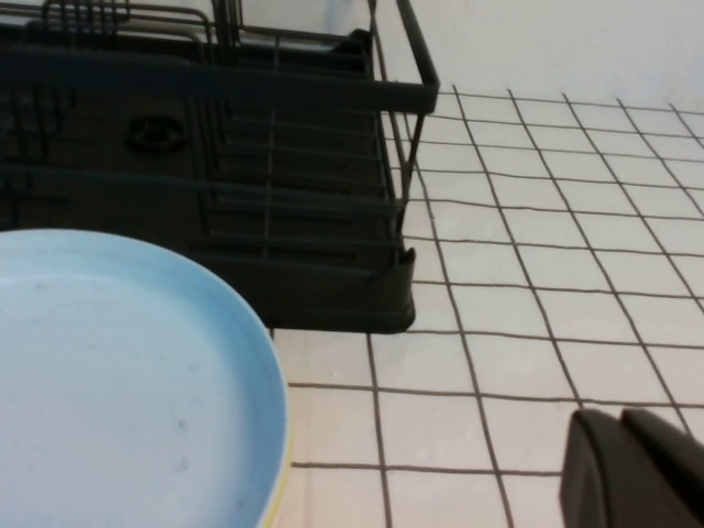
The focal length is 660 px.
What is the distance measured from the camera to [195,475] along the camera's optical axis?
24.9 cm

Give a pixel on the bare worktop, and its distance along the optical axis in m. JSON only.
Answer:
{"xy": [528, 276], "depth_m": 0.386}

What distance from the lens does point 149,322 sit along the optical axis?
29.4cm

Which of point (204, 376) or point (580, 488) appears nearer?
point (580, 488)

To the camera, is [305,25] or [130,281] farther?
[305,25]

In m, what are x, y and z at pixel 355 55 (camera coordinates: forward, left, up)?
(0.538, -0.010, 0.175)

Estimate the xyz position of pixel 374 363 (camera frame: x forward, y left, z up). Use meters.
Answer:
(0.322, -0.015, -0.045)

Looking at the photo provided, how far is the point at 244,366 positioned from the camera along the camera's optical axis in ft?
0.905

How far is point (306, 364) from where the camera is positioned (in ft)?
1.037

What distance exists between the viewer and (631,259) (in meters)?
0.408

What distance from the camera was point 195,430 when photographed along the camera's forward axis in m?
0.262

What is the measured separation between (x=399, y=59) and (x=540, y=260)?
0.773ft

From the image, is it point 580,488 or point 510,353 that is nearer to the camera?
point 580,488

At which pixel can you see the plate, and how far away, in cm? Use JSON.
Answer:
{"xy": [122, 385], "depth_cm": 27.4}

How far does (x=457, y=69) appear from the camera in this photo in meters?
0.552

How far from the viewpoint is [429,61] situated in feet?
0.915

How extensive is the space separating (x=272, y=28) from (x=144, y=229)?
0.814 ft

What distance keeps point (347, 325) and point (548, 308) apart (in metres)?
0.115

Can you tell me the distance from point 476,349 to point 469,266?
6.4cm
